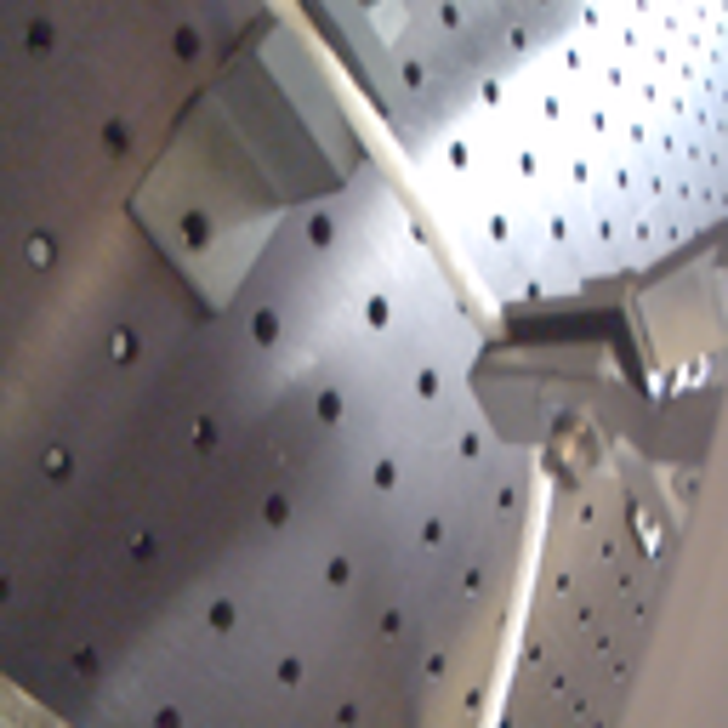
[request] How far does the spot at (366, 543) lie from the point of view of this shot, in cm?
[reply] about 16.9 cm
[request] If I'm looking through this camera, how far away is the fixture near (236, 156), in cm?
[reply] about 13.5 cm
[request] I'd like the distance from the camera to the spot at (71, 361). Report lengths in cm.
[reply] about 11.8 cm
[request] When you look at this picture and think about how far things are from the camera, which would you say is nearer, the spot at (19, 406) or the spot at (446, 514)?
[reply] the spot at (19, 406)
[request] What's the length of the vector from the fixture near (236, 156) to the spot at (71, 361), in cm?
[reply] about 5.2 cm
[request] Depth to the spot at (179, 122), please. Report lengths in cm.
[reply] about 12.8 cm
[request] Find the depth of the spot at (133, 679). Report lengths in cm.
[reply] about 12.9 cm
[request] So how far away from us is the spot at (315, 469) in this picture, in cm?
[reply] about 15.8 cm
